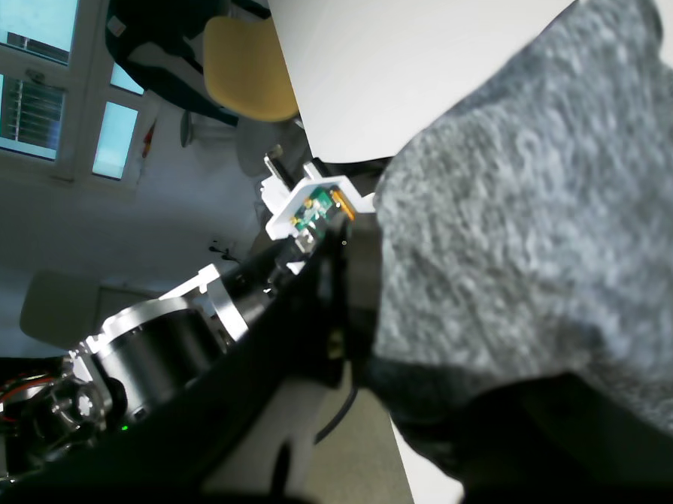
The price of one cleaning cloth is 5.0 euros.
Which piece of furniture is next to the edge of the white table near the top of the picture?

A chair with a yellowish seat is next to the table.

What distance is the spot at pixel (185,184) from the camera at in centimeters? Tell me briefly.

The estimated depth of the spot at pixel (185,184) from the camera is 221 centimetres.

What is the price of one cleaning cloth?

One cleaning cloth costs 5.0 euros.

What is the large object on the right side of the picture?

A grey speckled cloth

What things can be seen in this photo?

There is a grey speckled cloth, a white table, a robot arm, chairs and windows.

